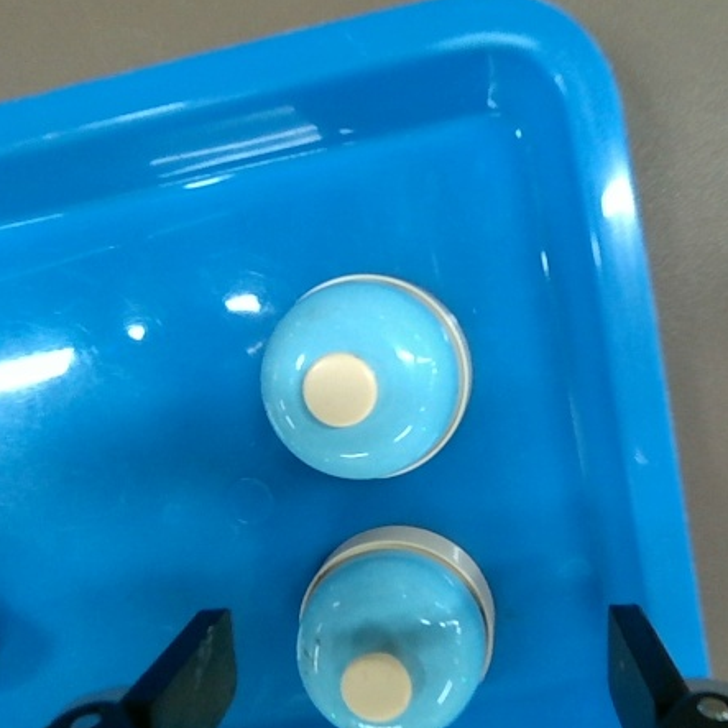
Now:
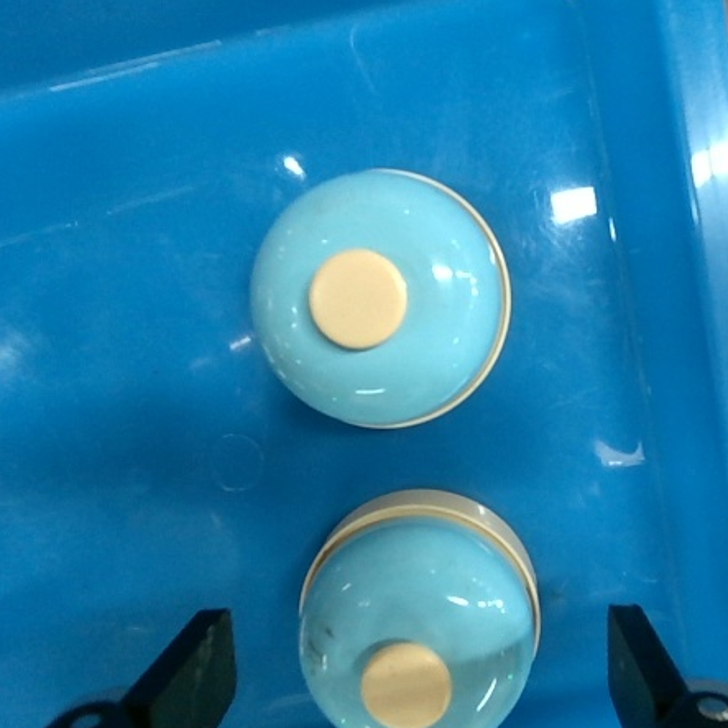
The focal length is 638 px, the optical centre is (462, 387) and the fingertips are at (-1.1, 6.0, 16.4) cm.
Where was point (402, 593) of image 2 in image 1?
[377, 612]
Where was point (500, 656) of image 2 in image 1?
[454, 663]
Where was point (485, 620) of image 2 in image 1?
[443, 635]
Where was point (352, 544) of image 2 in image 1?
[342, 570]
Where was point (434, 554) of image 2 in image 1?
[405, 582]
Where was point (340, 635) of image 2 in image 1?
[327, 644]
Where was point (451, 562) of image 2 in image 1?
[418, 589]
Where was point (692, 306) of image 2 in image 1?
[605, 367]
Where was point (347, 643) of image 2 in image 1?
[332, 651]
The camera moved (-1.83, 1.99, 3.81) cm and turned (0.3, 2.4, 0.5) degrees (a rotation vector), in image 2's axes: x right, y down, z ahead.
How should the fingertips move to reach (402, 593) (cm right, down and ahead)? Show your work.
Same point in image 1: (377, 612)
Lens distortion: small
With the camera's turn undone = (377, 612) rotated by (-0.3, -2.4, -0.5) degrees = (351, 618)
Disparity in x = 351 - 402 = -51 px
Pixels from centre = 351 - 462 = -111 px
Depth = (focal length × move right - pixels from centre × move ahead) / disparity = (638 × (-1.83) - (-111) × 3.81) / (-51) = (-1167.54 - (-422.91)) / (-51) = -744.63 / (-51) = 14.6 cm
Right of the camera = (x - centre x) × depth / focal length = (402 - 462) × 14.6 / 638 = -1.4 cm
Down from the camera = (y - centre y) × depth / focal length = (593 - 387) × 14.6 / 638 = 4.7 cm
Offset = (right, down, depth) - fingertips = (-1.4, 4.7, 14.6) - (-1.1, 6.0, 16.4) = (-0.3, -1.3, -1.8) cm
Is that point where the fingertips would close? maybe
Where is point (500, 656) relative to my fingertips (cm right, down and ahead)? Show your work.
Same point in image 1: (454, 663)
Lens distortion: small
With the camera's turn undone = (454, 663) rotated by (-0.3, -2.4, -0.5) degrees = (430, 668)
Disparity in x = 430 - 500 = -70 px
Pixels from centre = 430 - 462 = -32 px
Depth = (focal length × move right - pixels from centre × move ahead) / disparity = (638 × (-1.83) - (-32) × 3.81) / (-70) = (-1167.54 - (-121.92)) / (-70) = -1045.62 / (-70) = 14.9 cm
Right of the camera = (x - centre x) × depth / focal length = (500 - 462) × 14.9 / 638 = 0.9 cm
Down from the camera = (y - centre y) × depth / focal length = (656 - 387) × 14.9 / 638 = 6.3 cm
Offset = (right, down, depth) - fingertips = (0.9, 6.3, 14.9) - (-1.1, 6.0, 16.4) = (2.0, 0.3, -1.5) cm
Is that point where the fingertips would close? yes
